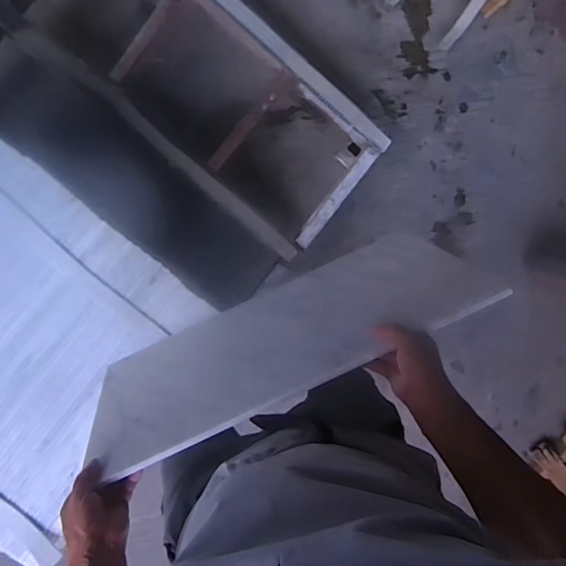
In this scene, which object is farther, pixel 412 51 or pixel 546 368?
pixel 546 368

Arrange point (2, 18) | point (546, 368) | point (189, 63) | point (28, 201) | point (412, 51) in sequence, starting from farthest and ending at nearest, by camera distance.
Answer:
1. point (546, 368)
2. point (412, 51)
3. point (189, 63)
4. point (2, 18)
5. point (28, 201)

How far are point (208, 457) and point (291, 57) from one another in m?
1.065

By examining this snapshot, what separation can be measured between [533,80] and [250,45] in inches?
38.96

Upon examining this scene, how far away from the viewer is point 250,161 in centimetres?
147.9

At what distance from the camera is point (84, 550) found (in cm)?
52.1

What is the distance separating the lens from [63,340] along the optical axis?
915 mm

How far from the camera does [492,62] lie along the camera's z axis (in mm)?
1561

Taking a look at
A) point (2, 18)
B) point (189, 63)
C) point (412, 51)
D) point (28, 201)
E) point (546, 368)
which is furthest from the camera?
point (546, 368)

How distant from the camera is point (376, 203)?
1508 millimetres

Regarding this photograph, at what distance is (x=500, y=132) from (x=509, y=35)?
314 millimetres

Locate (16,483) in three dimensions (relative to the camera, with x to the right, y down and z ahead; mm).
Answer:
(-529, 397, 923)

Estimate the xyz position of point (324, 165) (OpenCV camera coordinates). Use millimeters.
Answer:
(135, -378, 1497)

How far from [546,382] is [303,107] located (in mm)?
1294

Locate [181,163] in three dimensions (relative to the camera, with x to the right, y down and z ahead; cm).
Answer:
(-26.7, -31.3, 121.4)

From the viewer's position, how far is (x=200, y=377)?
2.390ft

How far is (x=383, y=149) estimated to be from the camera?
4.382 ft

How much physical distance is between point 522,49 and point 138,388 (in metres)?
1.645

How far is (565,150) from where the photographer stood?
1598 millimetres

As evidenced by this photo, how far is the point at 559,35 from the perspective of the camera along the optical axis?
5.365ft

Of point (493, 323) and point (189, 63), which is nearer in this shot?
point (189, 63)

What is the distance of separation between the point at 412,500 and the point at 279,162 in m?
1.252

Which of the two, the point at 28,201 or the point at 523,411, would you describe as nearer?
the point at 28,201
